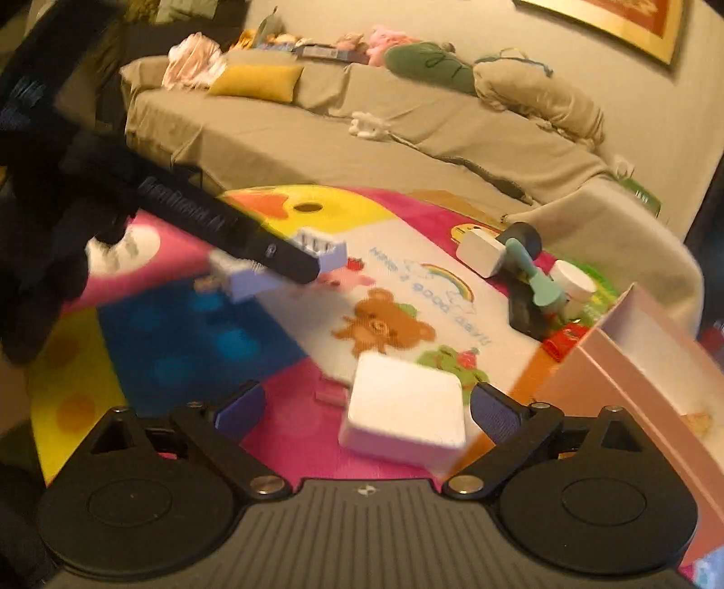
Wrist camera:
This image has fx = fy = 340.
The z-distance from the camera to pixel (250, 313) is 19.7 cm.
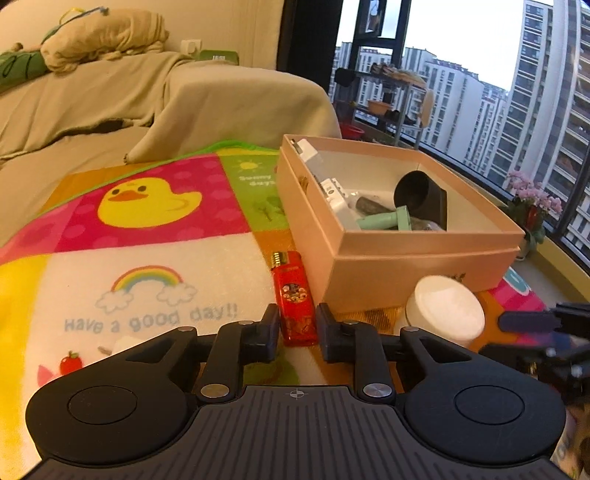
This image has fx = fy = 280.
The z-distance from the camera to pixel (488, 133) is 179.1 cm.
